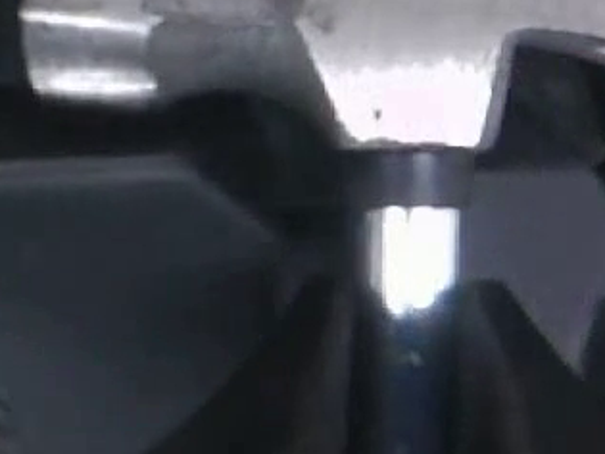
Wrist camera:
how far away is the surface at 413,229 from the camera in this shot
Give it in millimetres. Answer: about 111 millimetres
Need the farther of the surface at 275,127 and the surface at 106,14 from the camera. Answer: the surface at 275,127
Let me know the depth of the surface at 120,58. Give it in millimetres. Answer: about 106 millimetres
Which is closer to the camera if you compare the surface at 569,274 and the surface at 73,451? Answer: the surface at 73,451
